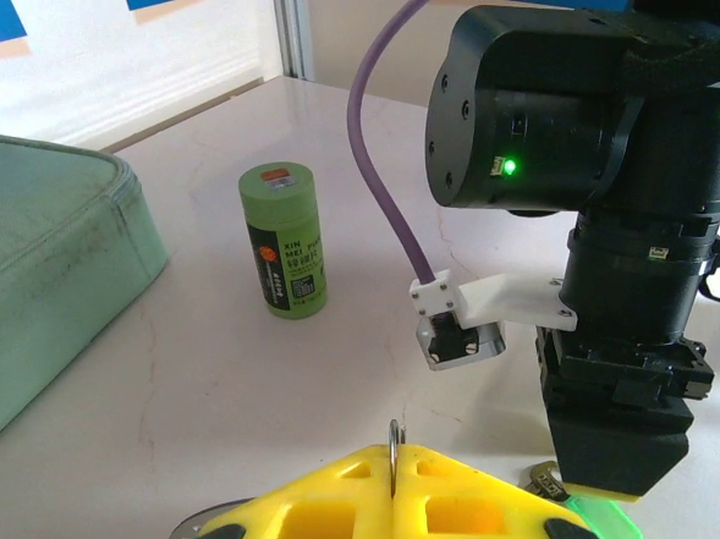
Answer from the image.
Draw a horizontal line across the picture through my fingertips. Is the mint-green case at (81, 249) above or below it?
above
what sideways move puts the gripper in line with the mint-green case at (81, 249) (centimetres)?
left by 20.9 centimetres
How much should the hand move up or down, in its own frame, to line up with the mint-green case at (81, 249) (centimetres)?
down by 4.1 centimetres
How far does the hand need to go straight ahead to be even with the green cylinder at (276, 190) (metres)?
roughly 0.235 metres
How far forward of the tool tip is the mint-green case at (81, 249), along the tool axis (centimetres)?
roughly 23.1 centimetres
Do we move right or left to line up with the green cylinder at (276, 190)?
left
